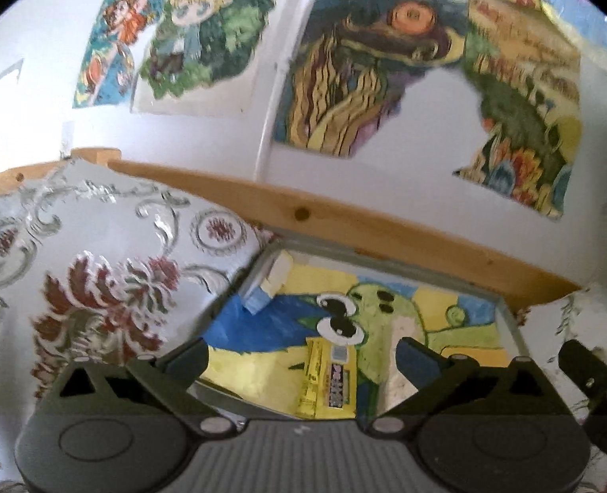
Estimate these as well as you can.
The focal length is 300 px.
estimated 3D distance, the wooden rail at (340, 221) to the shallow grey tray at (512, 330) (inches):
11.2
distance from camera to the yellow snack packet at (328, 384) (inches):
9.2
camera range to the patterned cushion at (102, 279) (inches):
9.2
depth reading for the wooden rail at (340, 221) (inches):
15.5
